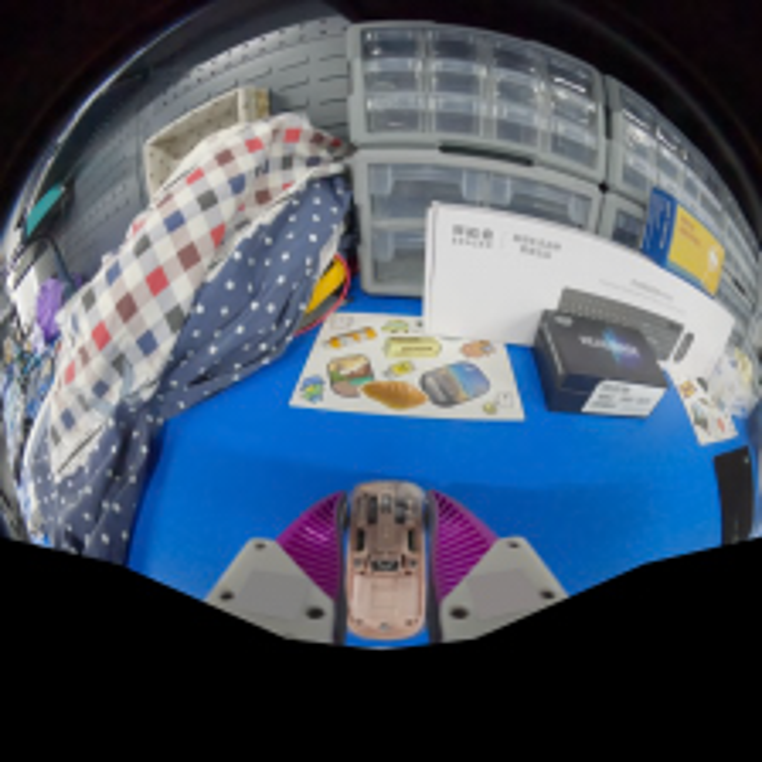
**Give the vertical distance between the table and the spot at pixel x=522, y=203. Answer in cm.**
~14.9 centimeters

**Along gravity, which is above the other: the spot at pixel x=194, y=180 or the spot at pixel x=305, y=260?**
The spot at pixel x=194, y=180

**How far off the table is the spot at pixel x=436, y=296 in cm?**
~5.4 centimeters

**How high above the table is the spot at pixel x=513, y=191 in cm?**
~16.1 centimeters

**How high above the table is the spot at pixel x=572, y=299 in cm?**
~7.2 centimeters

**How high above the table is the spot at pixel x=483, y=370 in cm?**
~0.0 centimeters

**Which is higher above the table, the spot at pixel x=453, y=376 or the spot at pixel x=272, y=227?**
The spot at pixel x=272, y=227

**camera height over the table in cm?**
~20.4 centimeters

